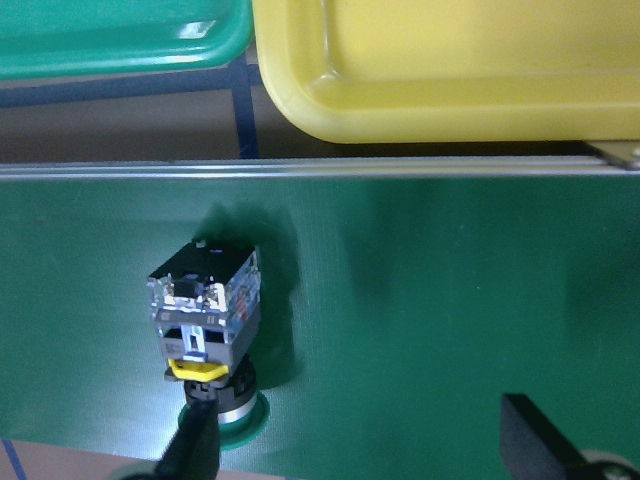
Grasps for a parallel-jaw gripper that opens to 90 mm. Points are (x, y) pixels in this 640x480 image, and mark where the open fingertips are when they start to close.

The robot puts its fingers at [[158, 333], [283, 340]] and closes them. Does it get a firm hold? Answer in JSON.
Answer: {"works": true}

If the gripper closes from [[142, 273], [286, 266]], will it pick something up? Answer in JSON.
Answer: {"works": true}

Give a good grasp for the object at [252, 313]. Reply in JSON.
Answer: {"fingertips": [[150, 334], [291, 324]]}

